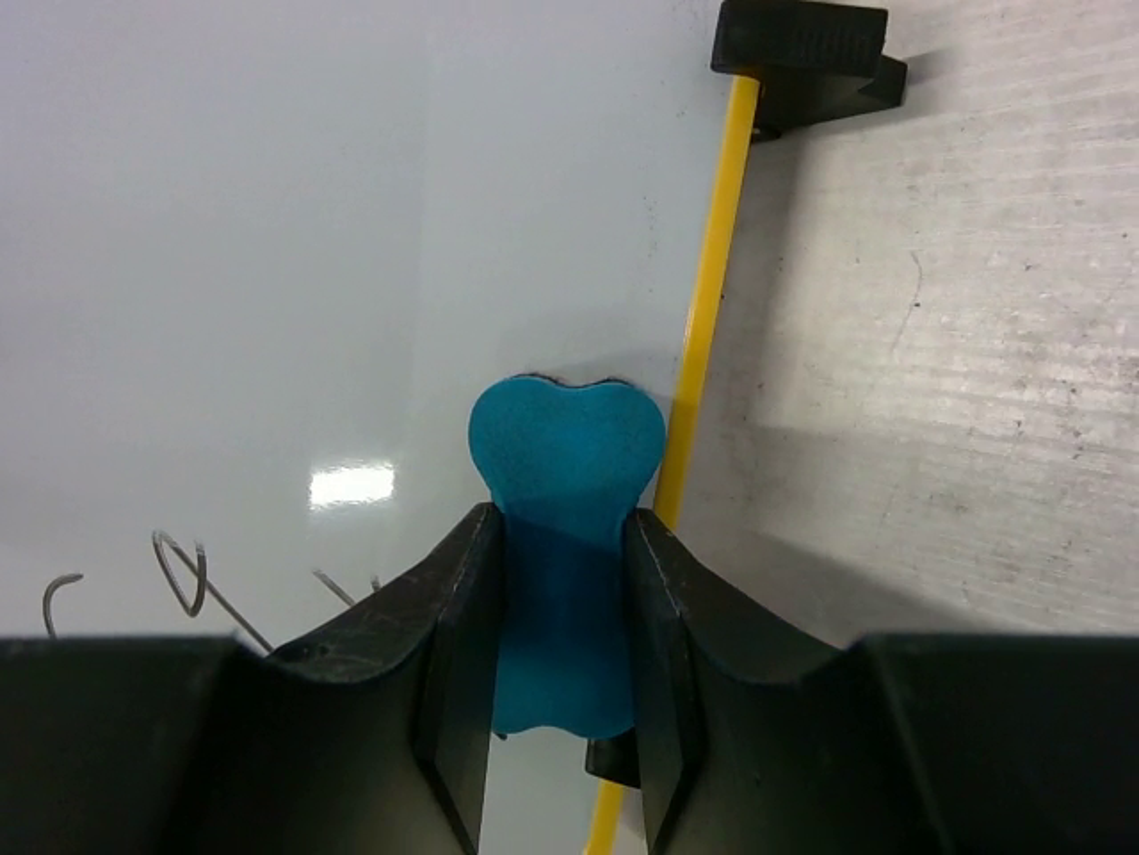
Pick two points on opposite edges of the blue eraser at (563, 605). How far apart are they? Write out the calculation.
Real size ≈ 6.7 cm
Endpoints: (561, 727), (568, 385)
Size in the image = √((568 − 561)² + (727 − 385)²) = 342 px
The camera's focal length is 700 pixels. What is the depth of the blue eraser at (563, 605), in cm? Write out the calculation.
Depth = focal length × real size ÷ size in the image = 700 × 6.7 ÷ 342 = 13.7 cm
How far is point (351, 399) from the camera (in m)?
0.181
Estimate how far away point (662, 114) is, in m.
0.170
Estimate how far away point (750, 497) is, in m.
0.165
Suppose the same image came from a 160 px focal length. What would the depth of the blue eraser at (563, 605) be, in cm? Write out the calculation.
Depth = focal length × real size ÷ size in the image = 160 × 6.7 ÷ 342 = 3.1 cm
